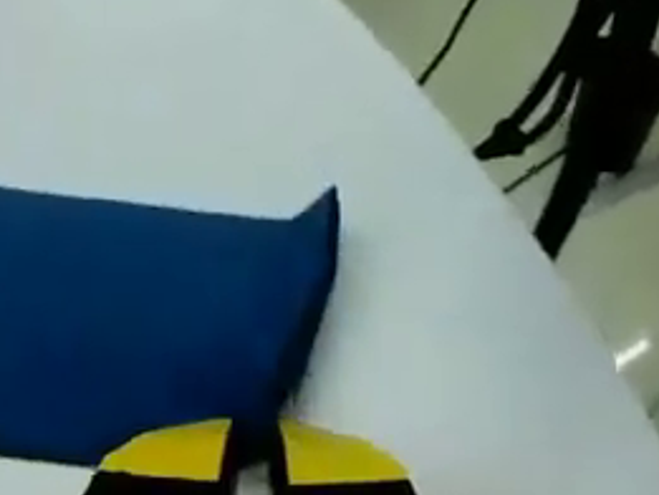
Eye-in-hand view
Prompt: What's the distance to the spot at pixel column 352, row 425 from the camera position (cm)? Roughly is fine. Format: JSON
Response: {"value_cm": 14}

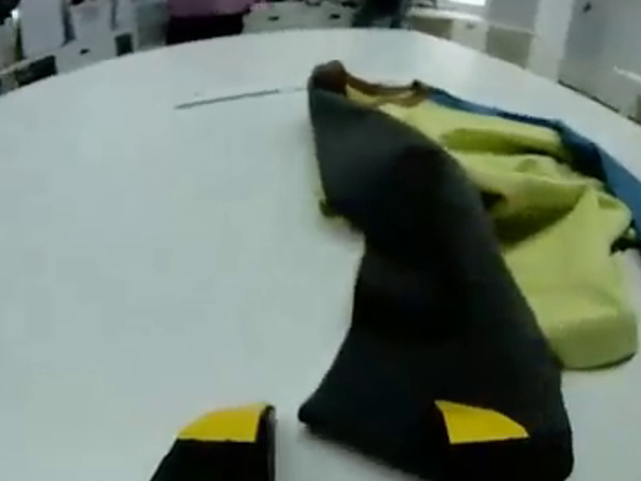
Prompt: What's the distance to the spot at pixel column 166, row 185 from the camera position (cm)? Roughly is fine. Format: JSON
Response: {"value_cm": 25}

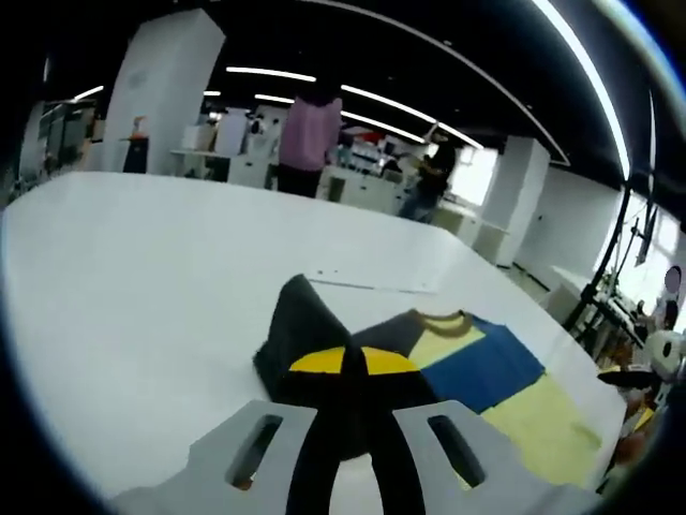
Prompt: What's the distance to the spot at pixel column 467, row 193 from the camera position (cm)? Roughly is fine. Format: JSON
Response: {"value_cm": 484}

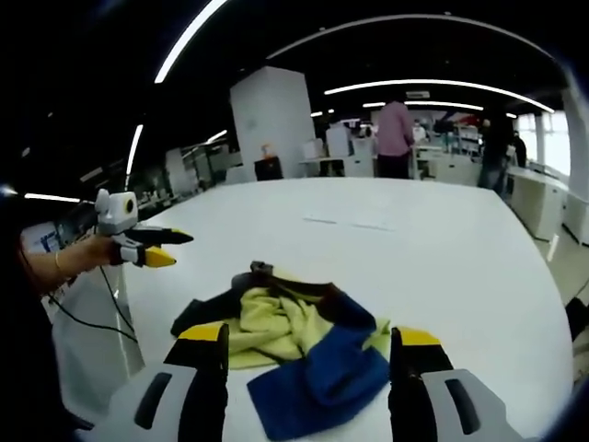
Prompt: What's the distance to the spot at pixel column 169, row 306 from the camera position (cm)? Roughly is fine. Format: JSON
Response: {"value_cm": 33}

